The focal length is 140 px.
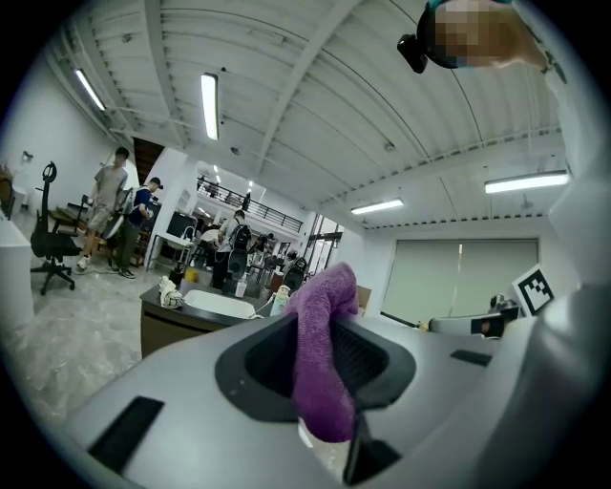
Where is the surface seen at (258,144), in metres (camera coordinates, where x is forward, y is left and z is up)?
(2.246, 0.909, 1.799)

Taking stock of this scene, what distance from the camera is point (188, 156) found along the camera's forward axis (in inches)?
94.52

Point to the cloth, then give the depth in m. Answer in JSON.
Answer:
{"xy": [323, 353], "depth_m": 0.080}

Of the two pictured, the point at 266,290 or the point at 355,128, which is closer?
the point at 355,128

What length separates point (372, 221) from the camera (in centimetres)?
404.2

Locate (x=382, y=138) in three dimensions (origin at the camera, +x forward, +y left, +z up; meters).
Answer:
(1.463, -0.933, 1.333)

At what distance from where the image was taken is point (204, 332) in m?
0.551

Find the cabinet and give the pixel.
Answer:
[177, 320]

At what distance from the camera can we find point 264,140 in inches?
74.89

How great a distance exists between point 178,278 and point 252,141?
2529 mm

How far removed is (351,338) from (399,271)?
4.335 metres

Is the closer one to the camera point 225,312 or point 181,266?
point 225,312

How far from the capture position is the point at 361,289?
4180 millimetres

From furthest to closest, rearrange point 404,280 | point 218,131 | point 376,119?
point 404,280, point 218,131, point 376,119

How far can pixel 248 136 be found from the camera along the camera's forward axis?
2052 mm

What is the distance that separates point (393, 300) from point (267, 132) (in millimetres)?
4566

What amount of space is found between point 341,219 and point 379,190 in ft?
6.002

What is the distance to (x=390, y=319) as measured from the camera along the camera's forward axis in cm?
325.5

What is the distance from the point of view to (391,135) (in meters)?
1.364
